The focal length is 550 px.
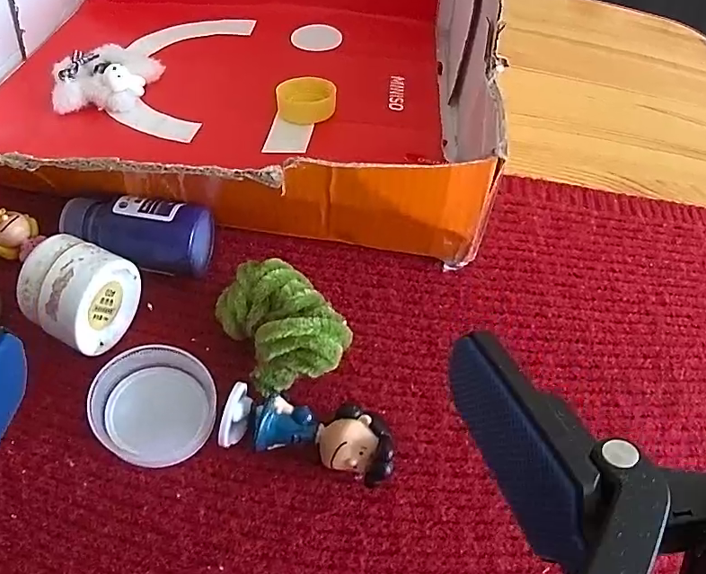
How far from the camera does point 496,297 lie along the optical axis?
216mm

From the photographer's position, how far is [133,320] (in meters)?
0.191

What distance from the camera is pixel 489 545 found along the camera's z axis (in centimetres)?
15.8

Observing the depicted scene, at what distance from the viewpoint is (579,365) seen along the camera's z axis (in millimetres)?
200

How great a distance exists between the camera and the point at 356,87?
0.291 meters

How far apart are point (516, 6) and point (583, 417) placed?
1.146 feet

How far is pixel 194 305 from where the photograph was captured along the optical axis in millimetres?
199

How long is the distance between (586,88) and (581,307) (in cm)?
19.1

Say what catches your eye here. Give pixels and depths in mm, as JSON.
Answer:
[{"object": "orange cardboard box", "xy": [365, 201], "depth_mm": 187}, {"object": "yellow cap", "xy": [306, 100], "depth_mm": 273}, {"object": "purple bottle", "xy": [140, 233], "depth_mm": 187}, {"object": "red knitted cloth", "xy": [643, 345], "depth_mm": 208}, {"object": "white lid", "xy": [154, 405], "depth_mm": 170}, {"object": "cream jar", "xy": [77, 295], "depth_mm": 156}]

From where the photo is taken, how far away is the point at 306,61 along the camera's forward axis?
305 millimetres

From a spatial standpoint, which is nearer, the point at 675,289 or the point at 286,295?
the point at 286,295

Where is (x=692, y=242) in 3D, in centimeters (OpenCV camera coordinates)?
(17.6, -1.3, 24.6)

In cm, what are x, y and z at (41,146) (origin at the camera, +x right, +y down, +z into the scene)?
(-15.0, -6.5, 23.1)

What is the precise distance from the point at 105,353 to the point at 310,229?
90mm

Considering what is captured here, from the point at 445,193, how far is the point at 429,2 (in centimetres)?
20.5

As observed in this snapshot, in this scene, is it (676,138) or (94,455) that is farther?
(676,138)

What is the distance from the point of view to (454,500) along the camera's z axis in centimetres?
16.6

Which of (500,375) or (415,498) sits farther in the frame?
(415,498)
